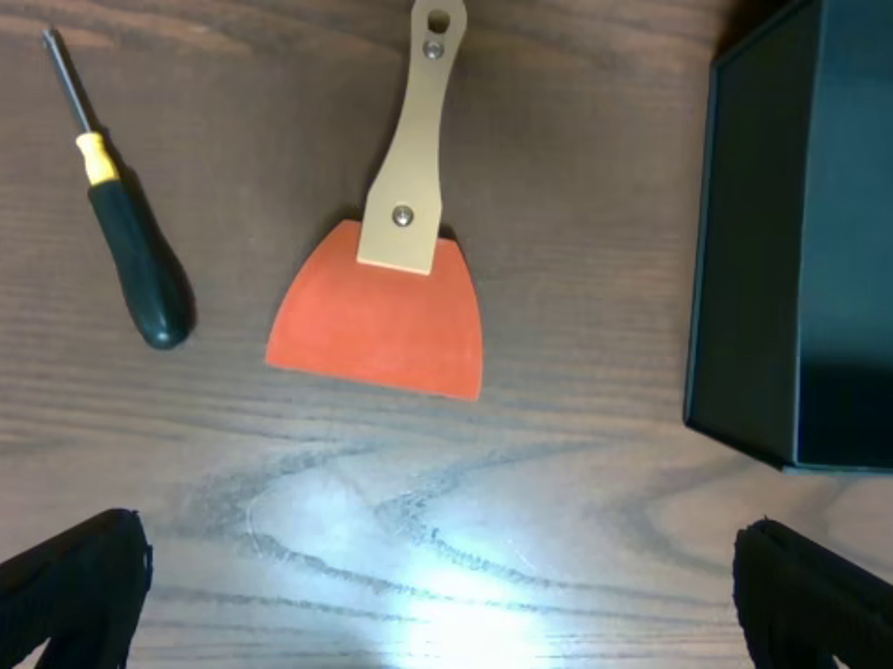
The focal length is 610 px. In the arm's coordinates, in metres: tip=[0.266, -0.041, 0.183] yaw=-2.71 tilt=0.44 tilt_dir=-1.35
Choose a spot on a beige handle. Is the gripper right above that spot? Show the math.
Beige handle: at (400, 216)
Going straight down, the gripper lands at: (402, 397)
Gap right in the image: about -0.001 m
Gap up in the image: about 0.083 m
Image right, in the arm's axes = (cos(yaw), sin(yaw)) = (cos(-2.71), sin(-2.71)) = (-0.908, -0.418)
Image up, in the arm's axes = (-sin(yaw), cos(yaw)) = (0.418, -0.908)
Move = gap right * image right + gap up * image up = -0.001 * (-0.908, -0.418) + 0.083 * (0.418, -0.908) = (0.036, -0.075) m
New position = tip + move = (0.266, -0.041) + (0.036, -0.075) = (0.302, -0.116) m
Distance to move = sqrt(0.036^2 + (-0.075)^2) = 0.083 m
Lined up (within 0.02 m)? 0.083 >= 0.02, so no
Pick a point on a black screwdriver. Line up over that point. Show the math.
Black screwdriver: at (157, 296)
Going straight down, the gripper lands at: (402, 397)
Gap right in the image: about -0.106 m
Gap up in the image: about 0.045 m
Image right, in the arm's axes = (cos(yaw), sin(yaw)) = (cos(-2.71), sin(-2.71)) = (-0.908, -0.418)
Image up, in the arm's axes = (-sin(yaw), cos(yaw)) = (0.418, -0.908)
Move = gap right * image right + gap up * image up = -0.106 * (-0.908, -0.418) + 0.045 * (0.418, -0.908) = (0.115, 0.003) m
New position = tip + move = (0.266, -0.041) + (0.115, 0.003) = (0.381, -0.038) m
Distance to move = sqrt(0.115^2 + 0.003^2) = 0.115 m
Lined up already (within 0.02 m)? 0.115 >= 0.02, so no
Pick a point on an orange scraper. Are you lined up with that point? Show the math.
Orange scraper: at (376, 322)
Going straight down, the gripper lands at: (402, 397)
Gap right in the image: about -0.012 m
Gap up in the image: about 0.035 m
Image right, in the arm's axes = (cos(yaw), sin(yaw)) = (cos(-2.71), sin(-2.71)) = (-0.908, -0.418)
Image up, in the arm's axes = (-sin(yaw), cos(yaw)) = (0.418, -0.908)
Move = gap right * image right + gap up * image up = -0.012 * (-0.908, -0.418) + 0.035 * (0.418, -0.908) = (0.026, -0.027) m
New position = tip + move = (0.266, -0.041) + (0.026, -0.027) = (0.292, -0.068) m
Distance to move = sqrt(0.026^2 + (-0.027)^2) = 0.037 m
Lined up (within 0.02 m)? 0.037 >= 0.02, so no
